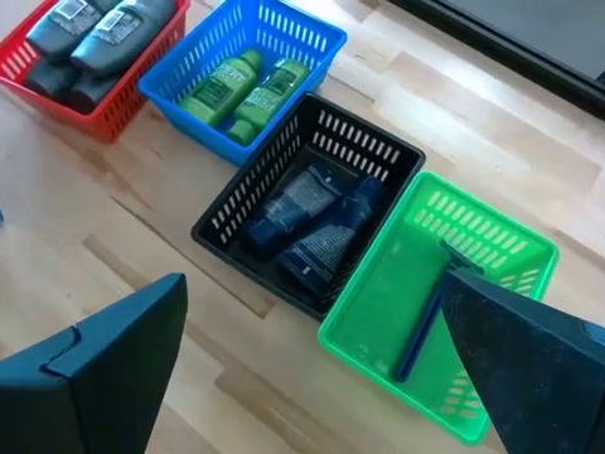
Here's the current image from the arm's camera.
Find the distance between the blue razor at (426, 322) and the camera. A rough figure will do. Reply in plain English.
In camera coordinates, the blue razor at (426, 322) has a depth of 32cm.
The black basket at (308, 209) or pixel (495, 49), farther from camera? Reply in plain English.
For the black basket at (308, 209) versus pixel (495, 49), the deeper object is pixel (495, 49).
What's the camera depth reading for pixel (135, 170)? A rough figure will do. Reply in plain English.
The distance between the camera and pixel (135, 170) comes out to 36cm.
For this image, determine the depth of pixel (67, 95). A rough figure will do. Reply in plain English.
Along the camera's viewing axis, pixel (67, 95) is 34cm out.
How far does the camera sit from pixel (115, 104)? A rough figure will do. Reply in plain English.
From where the picture was taken, pixel (115, 104) is about 33cm away.
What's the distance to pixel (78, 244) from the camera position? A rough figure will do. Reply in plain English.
The depth of pixel (78, 244) is 33cm.
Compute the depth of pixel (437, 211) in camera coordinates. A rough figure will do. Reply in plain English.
From the viewpoint of this photo, pixel (437, 211) is 33cm away.
